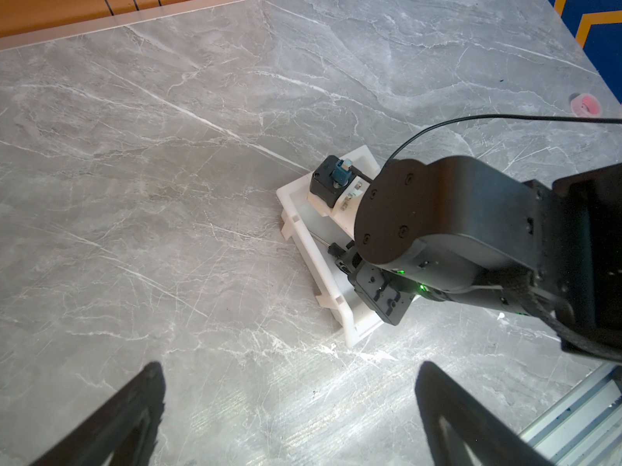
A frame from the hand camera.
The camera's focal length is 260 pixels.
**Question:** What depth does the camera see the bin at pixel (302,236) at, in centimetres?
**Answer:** 27.1 centimetres

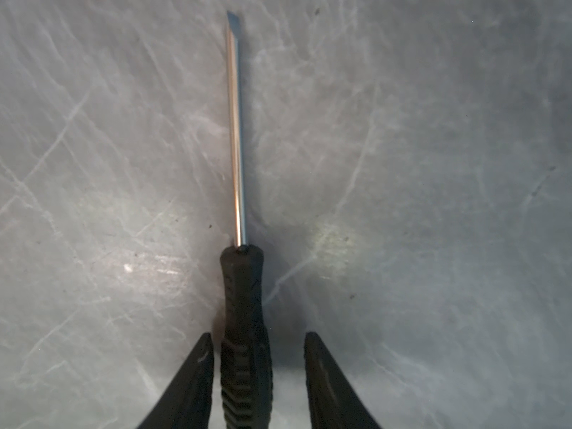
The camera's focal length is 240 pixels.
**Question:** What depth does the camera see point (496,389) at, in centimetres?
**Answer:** 12.3 centimetres

